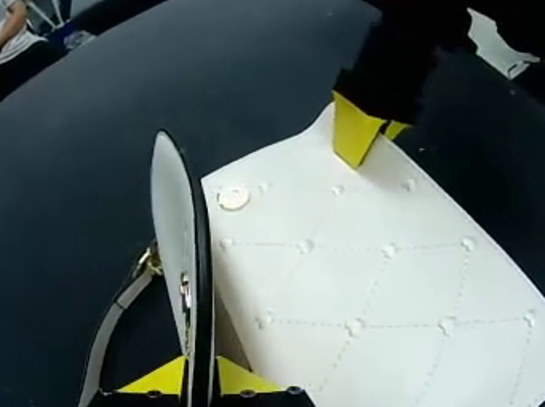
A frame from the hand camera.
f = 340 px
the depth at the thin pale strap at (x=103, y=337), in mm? ~183 millimeters
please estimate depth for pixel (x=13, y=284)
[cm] ~22 centimeters
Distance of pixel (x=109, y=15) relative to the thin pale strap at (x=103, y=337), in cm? ~95 centimeters
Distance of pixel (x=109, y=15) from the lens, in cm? ~79 centimeters
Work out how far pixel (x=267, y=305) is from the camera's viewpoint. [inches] ~6 inches
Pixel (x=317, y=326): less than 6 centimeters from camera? Nope
